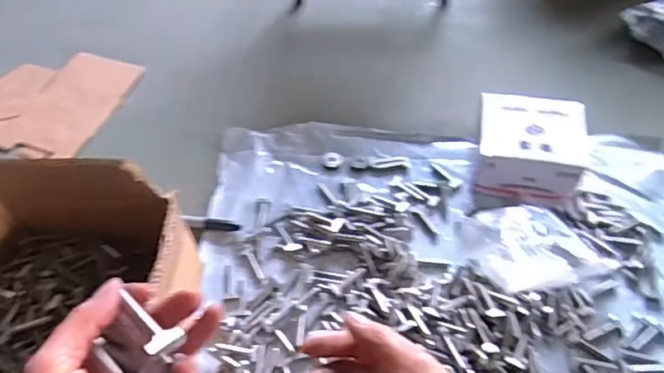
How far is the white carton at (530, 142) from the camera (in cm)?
82.6
